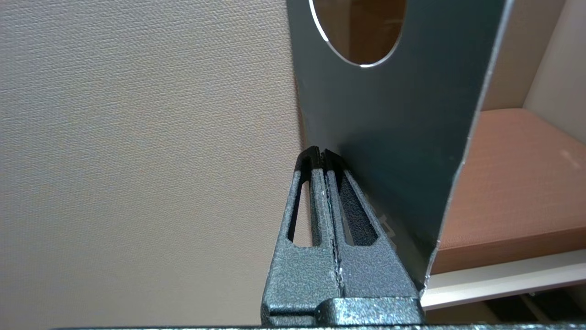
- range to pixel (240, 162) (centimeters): 18.7
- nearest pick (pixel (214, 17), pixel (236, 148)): pixel (214, 17)
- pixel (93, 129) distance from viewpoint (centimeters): 15.9
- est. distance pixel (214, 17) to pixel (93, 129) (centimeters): 8.9
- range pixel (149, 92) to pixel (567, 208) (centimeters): 76.6
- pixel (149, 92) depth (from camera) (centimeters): 15.2
